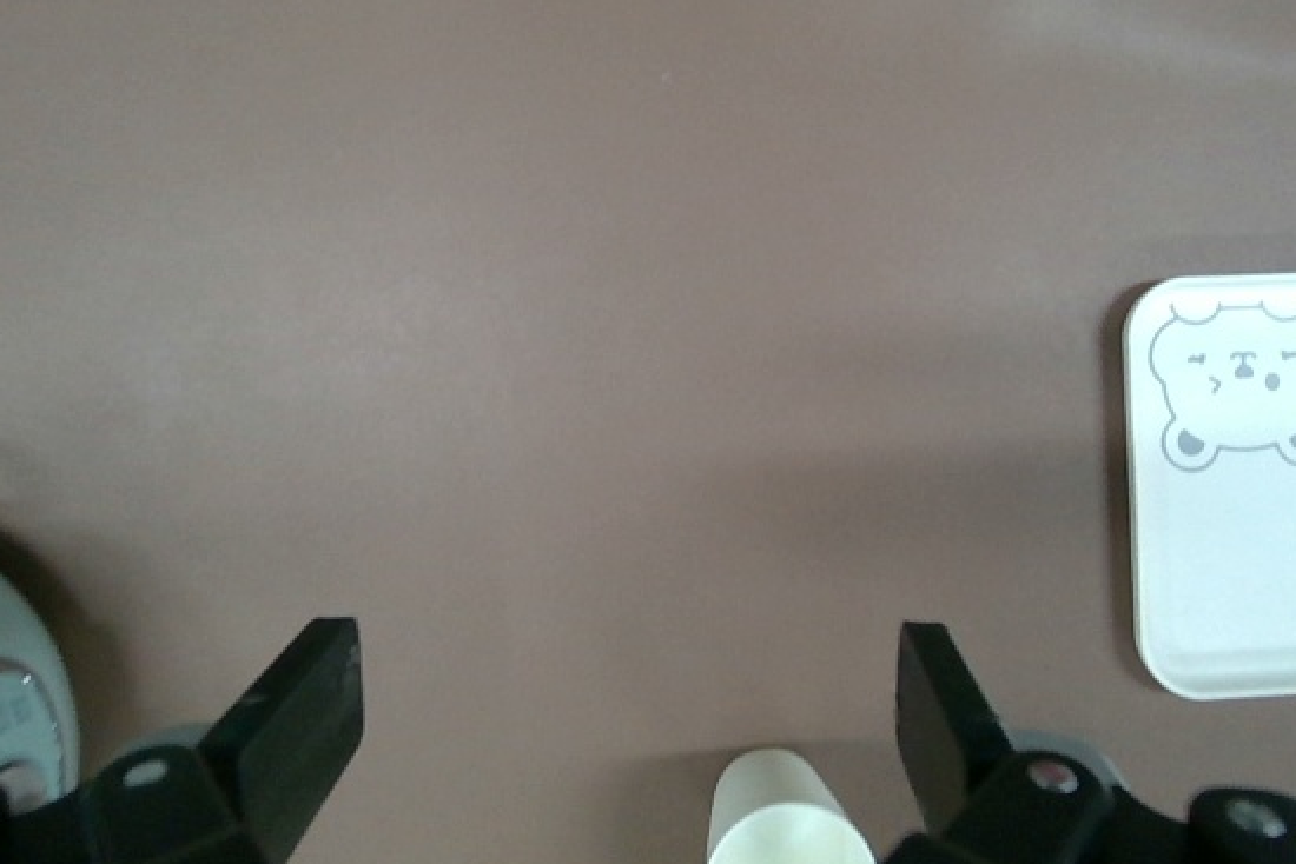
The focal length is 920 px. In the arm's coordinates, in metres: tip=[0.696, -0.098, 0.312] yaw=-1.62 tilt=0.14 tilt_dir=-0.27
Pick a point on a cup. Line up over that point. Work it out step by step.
Cup: at (781, 827)
Spot straight below the gripper: (649, 475)
Gap right in the image ≈ 0.056 m
Gap up in the image ≈ -0.146 m
Image right, in the arm's axes = (cos(yaw), sin(yaw)) = (cos(-1.62), sin(-1.62)) = (-0.049, -0.999)
Image up, in the arm's axes = (-sin(yaw), cos(yaw)) = (0.999, -0.049)
Move = gap right × image right + gap up × image up = 0.056 × (-0.049, -0.999) + (-0.146) × (0.999, -0.049) = (-0.149, -0.049) m
Target = tip + move = (0.696, -0.098) + (-0.149, -0.049) = (0.547, -0.147) m
Length of the move = √((-0.149)² + (-0.049)²) = 0.157 m
Lined up to begin with (within 0.02 m)? 0.157 ≥ 0.02, so no
